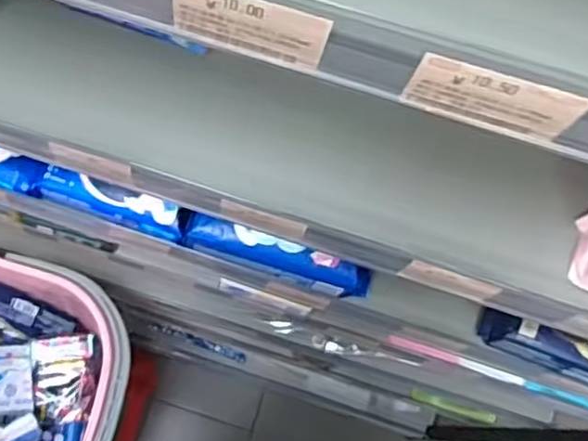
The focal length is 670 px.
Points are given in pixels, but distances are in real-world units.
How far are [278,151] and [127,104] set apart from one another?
0.204 m

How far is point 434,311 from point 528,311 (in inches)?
6.36

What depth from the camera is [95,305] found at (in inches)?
26.84

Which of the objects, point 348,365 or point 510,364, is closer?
point 510,364

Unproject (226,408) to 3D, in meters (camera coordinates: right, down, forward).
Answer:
(-0.149, 0.415, 1.449)

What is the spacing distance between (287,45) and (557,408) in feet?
2.625

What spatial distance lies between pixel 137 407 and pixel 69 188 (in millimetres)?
787

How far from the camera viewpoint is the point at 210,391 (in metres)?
1.444

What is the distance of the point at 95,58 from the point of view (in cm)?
77.5

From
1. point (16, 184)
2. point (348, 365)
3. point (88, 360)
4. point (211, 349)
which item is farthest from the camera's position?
point (211, 349)

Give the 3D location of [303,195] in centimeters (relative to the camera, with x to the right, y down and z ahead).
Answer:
(0.9, -3.2, 89.9)

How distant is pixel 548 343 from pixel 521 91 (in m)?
0.384

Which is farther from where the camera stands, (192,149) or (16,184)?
(192,149)

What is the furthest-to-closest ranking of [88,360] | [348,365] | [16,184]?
[348,365]
[88,360]
[16,184]

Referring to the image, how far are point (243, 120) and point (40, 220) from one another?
331 mm

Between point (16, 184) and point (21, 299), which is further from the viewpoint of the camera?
point (21, 299)

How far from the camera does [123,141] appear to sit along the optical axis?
2.814 feet

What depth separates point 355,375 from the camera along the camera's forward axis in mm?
1055

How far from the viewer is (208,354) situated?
123.7 cm

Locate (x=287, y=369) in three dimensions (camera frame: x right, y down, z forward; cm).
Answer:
(-1.5, 28.1, 125.1)

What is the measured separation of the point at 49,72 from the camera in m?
0.751

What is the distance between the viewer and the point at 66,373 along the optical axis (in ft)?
2.473

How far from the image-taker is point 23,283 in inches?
30.94
